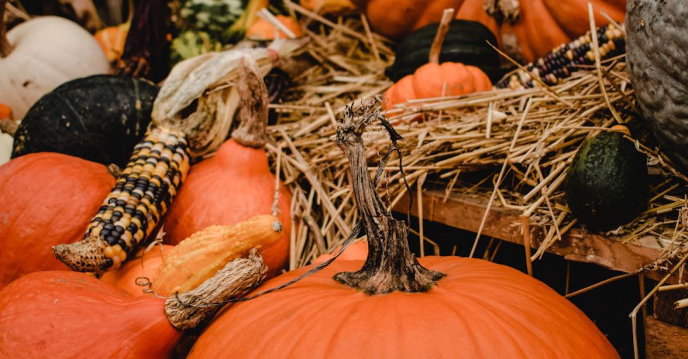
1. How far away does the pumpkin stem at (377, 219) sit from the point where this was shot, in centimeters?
43.9 centimeters
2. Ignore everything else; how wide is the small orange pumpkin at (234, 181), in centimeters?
10.6 centimeters
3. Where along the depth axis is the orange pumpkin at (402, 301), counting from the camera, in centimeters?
41.9 centimeters
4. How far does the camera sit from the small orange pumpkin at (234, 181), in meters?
0.662 meters
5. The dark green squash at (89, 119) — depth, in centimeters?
69.1 centimeters
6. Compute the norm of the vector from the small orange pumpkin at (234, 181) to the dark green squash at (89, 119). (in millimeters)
175 millimeters
